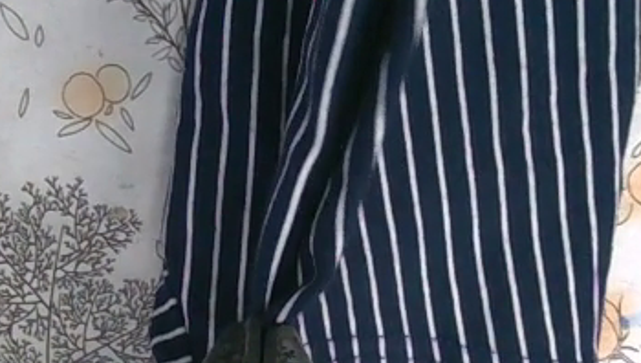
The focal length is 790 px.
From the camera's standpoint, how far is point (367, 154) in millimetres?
172

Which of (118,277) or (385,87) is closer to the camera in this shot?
(385,87)

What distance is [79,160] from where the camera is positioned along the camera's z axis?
0.603 ft

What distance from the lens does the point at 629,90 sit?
0.598 feet

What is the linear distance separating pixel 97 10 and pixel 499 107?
0.301 ft

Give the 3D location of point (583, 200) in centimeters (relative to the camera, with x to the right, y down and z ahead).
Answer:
(6.1, 0.5, 18.7)

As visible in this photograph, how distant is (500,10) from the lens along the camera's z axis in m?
0.174

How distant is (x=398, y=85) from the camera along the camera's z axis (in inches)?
6.78

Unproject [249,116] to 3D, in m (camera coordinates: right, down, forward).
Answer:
(-0.016, -0.014, 0.178)

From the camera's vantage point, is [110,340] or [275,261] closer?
[275,261]

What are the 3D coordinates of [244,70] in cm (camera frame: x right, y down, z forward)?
(-1.7, -2.4, 17.6)

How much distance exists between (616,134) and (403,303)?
0.062m

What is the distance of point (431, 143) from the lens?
17.9 centimetres

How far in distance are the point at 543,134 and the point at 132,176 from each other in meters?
0.095

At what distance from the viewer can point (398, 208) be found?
0.183 metres

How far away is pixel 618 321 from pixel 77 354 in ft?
0.452

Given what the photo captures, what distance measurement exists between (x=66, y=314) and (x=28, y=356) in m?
0.016

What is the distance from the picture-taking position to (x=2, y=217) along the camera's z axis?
0.186 metres

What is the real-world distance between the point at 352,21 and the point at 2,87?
8.2 cm

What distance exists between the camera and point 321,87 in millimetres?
163
